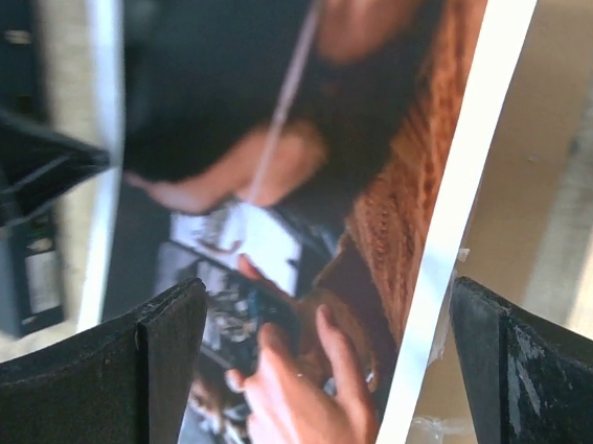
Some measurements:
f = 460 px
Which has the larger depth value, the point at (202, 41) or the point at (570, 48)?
The point at (202, 41).

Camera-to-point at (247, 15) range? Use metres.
0.264 m.

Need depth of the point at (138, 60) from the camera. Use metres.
0.316 m.

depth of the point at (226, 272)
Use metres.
0.304 m.

